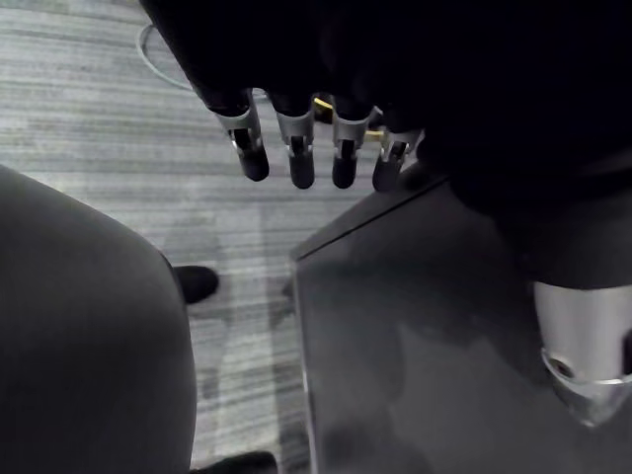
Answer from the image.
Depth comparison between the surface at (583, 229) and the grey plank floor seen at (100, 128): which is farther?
grey plank floor seen at (100, 128)
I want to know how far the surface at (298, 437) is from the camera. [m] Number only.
0.548
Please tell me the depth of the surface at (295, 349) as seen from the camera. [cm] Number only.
57.5
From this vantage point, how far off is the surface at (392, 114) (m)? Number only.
0.067
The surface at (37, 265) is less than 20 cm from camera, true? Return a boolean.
true
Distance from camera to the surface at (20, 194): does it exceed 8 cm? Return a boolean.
true
